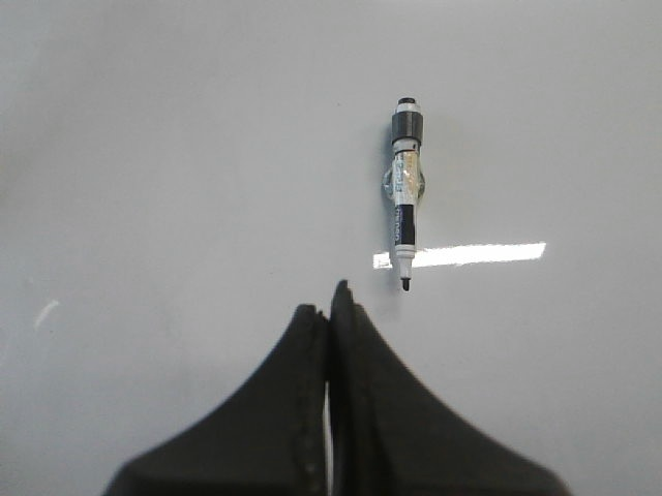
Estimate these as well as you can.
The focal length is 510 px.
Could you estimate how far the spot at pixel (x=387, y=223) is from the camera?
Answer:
That's 37.0 cm.
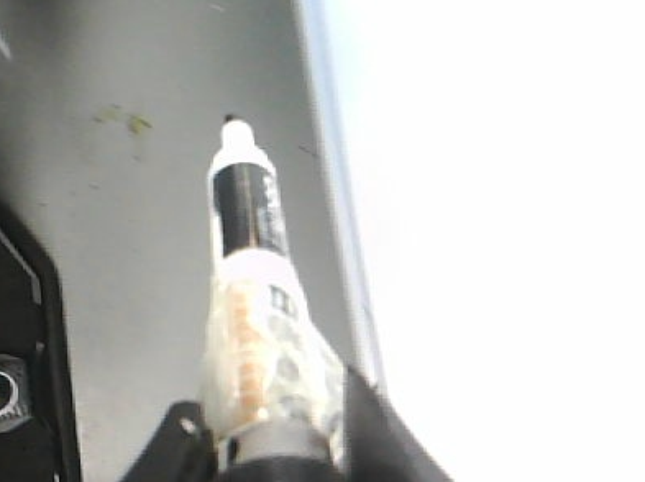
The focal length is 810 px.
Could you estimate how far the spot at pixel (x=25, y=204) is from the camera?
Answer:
That's 107.3 cm.
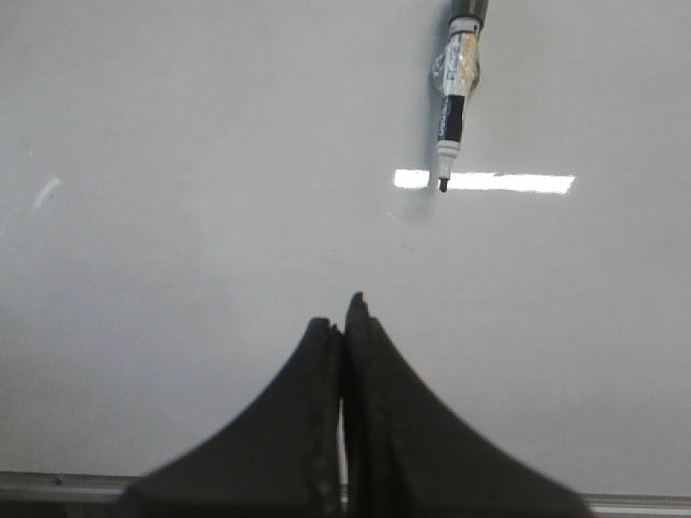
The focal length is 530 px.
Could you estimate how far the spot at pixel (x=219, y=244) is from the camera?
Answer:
That's 34.7 cm.
